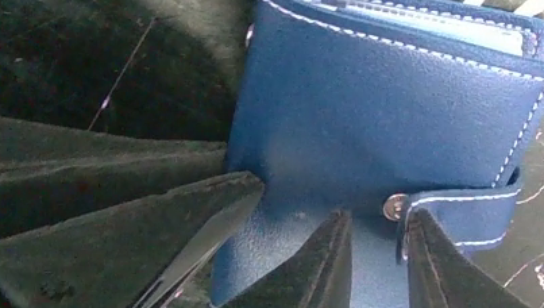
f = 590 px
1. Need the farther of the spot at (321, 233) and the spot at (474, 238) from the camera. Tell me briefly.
The spot at (474, 238) sits farther back.
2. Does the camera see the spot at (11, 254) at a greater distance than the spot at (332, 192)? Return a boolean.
False
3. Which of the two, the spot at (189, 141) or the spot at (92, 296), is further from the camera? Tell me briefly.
The spot at (189, 141) is further away.
